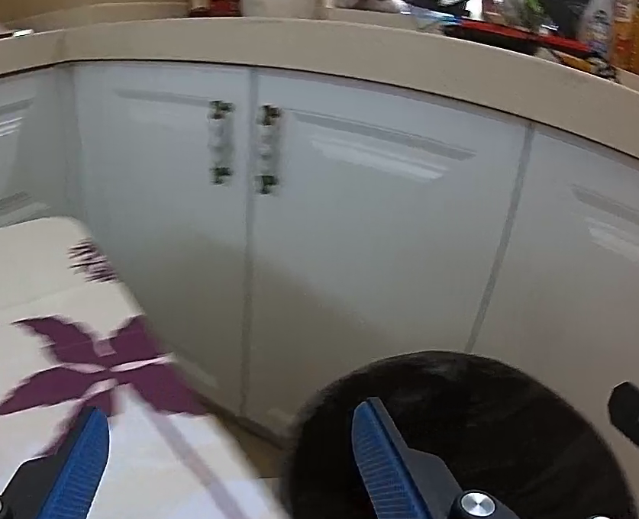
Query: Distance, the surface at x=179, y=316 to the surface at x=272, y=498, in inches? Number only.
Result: 27.3
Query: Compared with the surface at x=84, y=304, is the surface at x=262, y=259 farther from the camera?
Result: Yes.
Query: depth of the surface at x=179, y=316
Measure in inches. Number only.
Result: 32.7
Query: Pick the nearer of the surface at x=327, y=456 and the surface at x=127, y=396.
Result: surface at x=127, y=396
